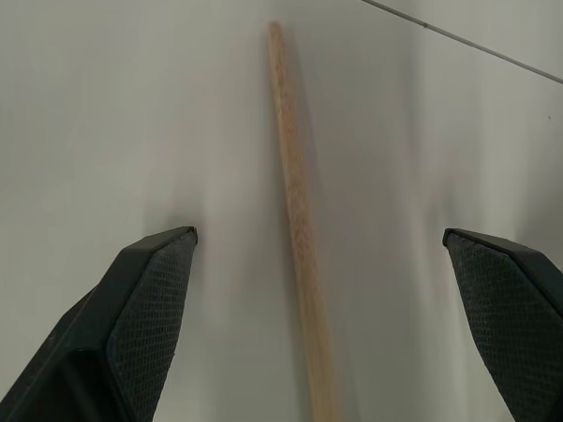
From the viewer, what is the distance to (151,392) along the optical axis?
2.70 inches

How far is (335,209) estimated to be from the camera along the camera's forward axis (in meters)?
0.108

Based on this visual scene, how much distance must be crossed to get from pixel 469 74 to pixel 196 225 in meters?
0.109

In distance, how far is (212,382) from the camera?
0.096 metres

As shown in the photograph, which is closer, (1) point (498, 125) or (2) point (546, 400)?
(2) point (546, 400)

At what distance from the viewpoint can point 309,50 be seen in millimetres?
117

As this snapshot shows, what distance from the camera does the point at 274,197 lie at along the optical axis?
108 mm

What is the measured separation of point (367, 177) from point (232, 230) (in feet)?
0.144

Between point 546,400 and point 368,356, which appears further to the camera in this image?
point 368,356

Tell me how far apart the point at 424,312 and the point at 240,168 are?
0.070 m

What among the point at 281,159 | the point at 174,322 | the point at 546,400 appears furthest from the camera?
the point at 281,159

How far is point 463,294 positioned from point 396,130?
5.5 cm

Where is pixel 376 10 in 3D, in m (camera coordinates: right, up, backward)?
(0.033, 0.070, -0.127)

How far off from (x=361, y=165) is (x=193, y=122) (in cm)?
5.2

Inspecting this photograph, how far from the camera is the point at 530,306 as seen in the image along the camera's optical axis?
0.065 m

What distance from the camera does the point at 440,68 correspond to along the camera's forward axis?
12.8cm

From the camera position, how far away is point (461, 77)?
13.0 centimetres

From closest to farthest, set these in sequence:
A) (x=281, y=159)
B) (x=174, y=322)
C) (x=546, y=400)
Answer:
(x=546, y=400) → (x=174, y=322) → (x=281, y=159)

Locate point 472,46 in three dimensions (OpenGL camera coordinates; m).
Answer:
(0.070, 0.060, -0.134)

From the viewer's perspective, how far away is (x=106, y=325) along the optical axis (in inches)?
2.30

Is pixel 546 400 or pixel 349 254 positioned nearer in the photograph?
pixel 546 400

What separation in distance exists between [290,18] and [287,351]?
0.102m

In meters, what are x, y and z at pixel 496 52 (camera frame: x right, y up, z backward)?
(0.080, 0.059, -0.136)
